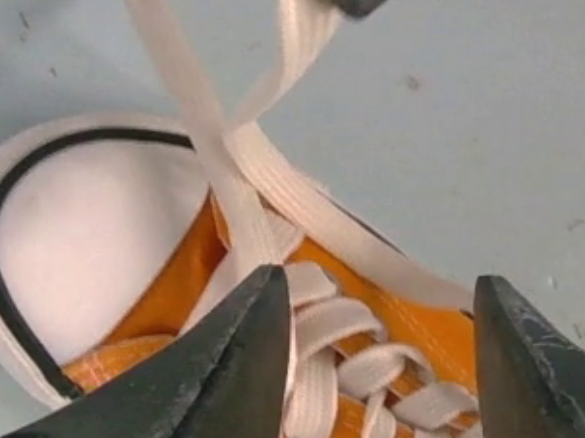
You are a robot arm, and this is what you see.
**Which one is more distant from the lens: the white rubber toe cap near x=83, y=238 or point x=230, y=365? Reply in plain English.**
My answer is the white rubber toe cap near x=83, y=238.

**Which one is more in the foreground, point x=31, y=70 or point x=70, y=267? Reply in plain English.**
Looks like point x=70, y=267.

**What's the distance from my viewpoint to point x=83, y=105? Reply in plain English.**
It's 24.7 cm away.

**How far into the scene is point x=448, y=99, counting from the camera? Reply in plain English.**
Looks like 27.6 cm.

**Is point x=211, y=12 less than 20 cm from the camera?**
no

